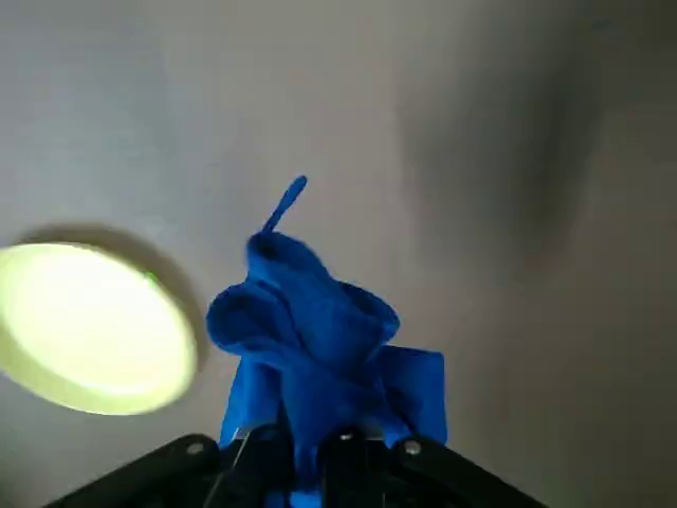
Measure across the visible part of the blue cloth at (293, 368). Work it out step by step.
Actual size ≈ 7.0 cm
Opposite edges: (223, 423), (382, 301)
Apparent size = √((382 − 223)² + (423 − 301)²) = 200 px
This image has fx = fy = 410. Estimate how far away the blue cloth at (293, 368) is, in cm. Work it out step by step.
Depth = focal length × actual size / apparent size = 410 × 7.0 / 200 = 14.3 cm
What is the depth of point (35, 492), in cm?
48.1
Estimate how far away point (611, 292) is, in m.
0.328
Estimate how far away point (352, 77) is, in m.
0.260
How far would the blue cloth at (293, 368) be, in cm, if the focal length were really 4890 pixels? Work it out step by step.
Depth = focal length × actual size / apparent size = 4890 × 7.0 / 200 = 171.2 cm
